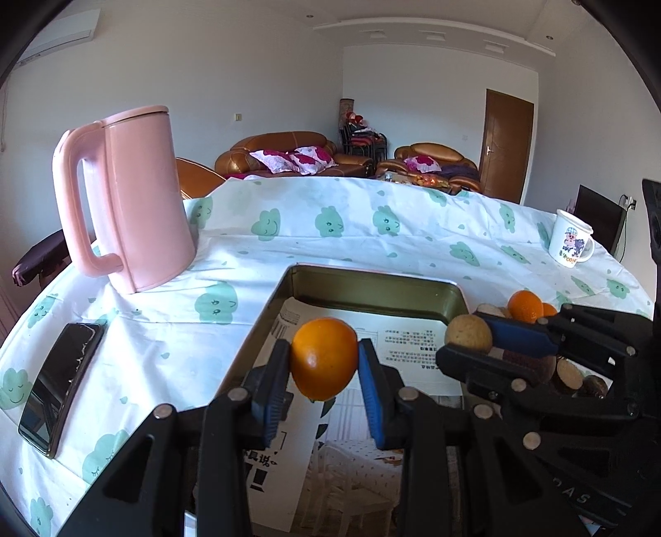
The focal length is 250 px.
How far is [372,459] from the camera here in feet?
0.397

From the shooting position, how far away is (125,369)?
0.155 m

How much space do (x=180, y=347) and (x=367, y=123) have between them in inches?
188.46

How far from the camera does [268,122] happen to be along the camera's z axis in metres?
2.686

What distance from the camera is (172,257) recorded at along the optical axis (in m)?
0.273

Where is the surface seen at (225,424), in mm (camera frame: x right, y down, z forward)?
(-29, 42, 62)

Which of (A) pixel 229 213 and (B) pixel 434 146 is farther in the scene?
(B) pixel 434 146

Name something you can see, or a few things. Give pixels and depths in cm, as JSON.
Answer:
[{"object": "round bright orange fruit", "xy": [323, 364], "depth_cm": 10.4}]

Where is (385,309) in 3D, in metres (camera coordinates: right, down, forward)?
(0.057, 0.024, 0.228)

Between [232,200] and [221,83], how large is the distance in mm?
2670

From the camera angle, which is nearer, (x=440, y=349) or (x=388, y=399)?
(x=388, y=399)

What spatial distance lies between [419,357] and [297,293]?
12.3cm

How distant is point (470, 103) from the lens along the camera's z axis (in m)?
2.806

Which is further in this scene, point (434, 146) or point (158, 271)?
point (434, 146)

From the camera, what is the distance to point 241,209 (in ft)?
1.218

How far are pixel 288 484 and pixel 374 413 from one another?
0.275 ft

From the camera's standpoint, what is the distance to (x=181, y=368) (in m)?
0.167

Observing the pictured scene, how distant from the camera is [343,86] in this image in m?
3.671
